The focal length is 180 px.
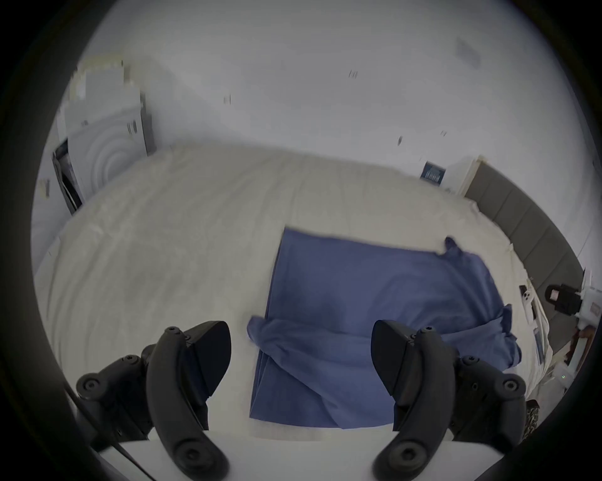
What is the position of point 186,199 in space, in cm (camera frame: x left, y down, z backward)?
(31.1, -11.3, -40.8)

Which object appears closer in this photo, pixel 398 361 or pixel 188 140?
pixel 398 361

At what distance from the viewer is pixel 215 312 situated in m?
0.226

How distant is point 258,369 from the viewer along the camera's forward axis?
0.597 feet

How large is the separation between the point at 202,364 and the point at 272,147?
1.027 metres

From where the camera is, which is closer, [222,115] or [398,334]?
[398,334]

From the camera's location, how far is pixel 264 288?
0.876 feet

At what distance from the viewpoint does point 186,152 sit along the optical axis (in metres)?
0.692

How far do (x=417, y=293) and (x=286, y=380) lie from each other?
0.893 ft

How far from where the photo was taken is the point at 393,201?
544 mm

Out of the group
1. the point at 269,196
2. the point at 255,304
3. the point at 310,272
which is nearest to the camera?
the point at 255,304

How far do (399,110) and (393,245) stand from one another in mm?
822

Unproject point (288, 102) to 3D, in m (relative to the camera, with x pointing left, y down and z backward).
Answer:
(0.064, -0.711, -0.727)

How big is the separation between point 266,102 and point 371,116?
0.551m

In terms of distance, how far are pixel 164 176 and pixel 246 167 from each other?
1.051 ft

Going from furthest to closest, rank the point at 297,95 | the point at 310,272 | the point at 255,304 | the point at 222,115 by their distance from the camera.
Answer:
the point at 222,115 > the point at 297,95 > the point at 310,272 > the point at 255,304

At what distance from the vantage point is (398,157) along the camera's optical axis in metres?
0.856

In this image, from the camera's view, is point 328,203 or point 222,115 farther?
point 222,115

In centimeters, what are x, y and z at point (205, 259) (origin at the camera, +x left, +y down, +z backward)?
(17.1, 3.3, -28.7)

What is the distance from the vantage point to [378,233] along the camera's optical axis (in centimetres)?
40.4

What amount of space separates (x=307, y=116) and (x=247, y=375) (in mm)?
1017

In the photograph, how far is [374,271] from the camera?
0.313 meters

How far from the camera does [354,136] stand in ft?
2.692
